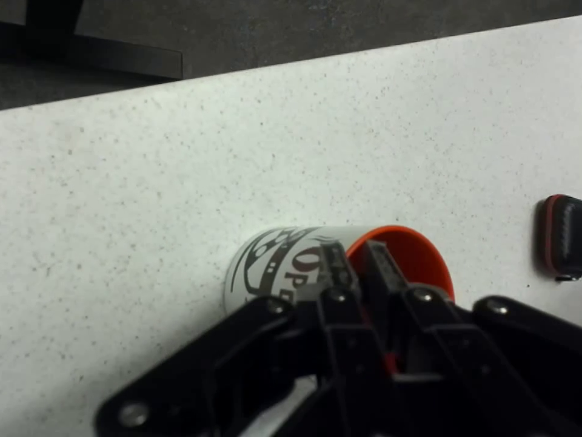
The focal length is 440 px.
Q1. Distance of the spot at column 364, row 190 from the lens? Reply in plain English.
A1. Around 32.1 centimetres.

Q2. How far off is the spot at column 259, row 168 from the mug at column 269, row 271? Reply in plain English.
A2. Straight line: 7.8 centimetres.

Q3. Checking: how far is the spot at column 364, row 190 from the spot at column 375, row 193? Reply in plain English.
A3. It comes to 1.1 centimetres.

Q4. How far into the scene is the mug at column 269, row 271, counting from the camera? Reply in plain English.
A4. 21.9 centimetres from the camera.

Q5. Tell me whether the spot at column 259, row 168 is closer to the camera than the spot at column 380, row 93. Yes or no?
A5. Yes.

Q6. what depth is the spot at column 378, row 119 at
Reply in plain English.
A6. 33.1 centimetres, roughly.

